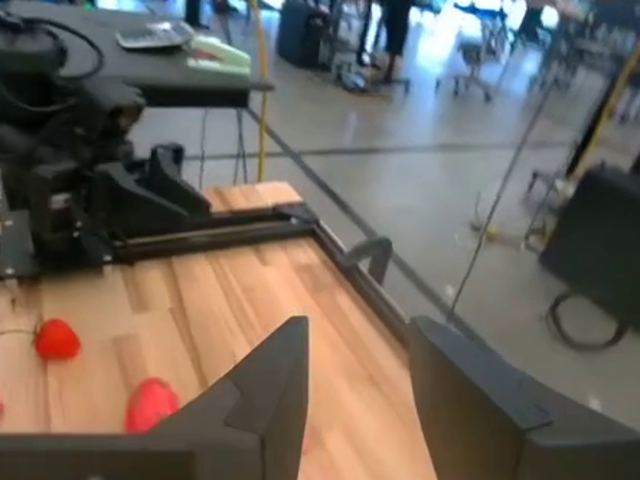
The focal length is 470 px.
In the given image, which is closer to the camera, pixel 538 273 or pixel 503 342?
pixel 503 342

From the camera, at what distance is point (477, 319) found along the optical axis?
2.040 metres

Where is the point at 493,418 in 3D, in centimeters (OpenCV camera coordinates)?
(2.5, 2.5, 6.5)

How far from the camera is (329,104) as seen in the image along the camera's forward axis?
424.8 centimetres

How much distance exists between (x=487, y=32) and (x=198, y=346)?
17.471ft

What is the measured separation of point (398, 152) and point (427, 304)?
1765mm

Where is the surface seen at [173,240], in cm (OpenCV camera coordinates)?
(-21.1, 0.0, 67.3)

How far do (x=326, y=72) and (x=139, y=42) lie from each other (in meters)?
4.430

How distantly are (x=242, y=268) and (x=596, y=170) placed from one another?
6.801 ft

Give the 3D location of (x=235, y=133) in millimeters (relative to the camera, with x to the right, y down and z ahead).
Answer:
(-578, -730, 3220)

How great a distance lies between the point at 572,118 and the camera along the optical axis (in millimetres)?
4620

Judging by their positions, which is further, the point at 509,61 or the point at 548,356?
the point at 509,61

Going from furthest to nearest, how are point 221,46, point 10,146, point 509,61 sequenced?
1. point 509,61
2. point 221,46
3. point 10,146

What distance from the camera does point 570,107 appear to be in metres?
4.597

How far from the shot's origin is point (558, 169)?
145.86 inches

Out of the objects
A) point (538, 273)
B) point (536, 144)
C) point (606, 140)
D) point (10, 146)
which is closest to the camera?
point (10, 146)

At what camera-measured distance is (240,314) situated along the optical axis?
1.929ft

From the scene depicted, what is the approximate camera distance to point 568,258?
7.655ft

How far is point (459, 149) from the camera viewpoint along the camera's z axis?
3822mm

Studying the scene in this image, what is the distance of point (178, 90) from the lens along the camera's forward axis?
34.35 inches

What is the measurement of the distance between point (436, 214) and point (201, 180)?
138.7cm

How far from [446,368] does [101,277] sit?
23.67 inches

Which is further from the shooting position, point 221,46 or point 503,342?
point 503,342
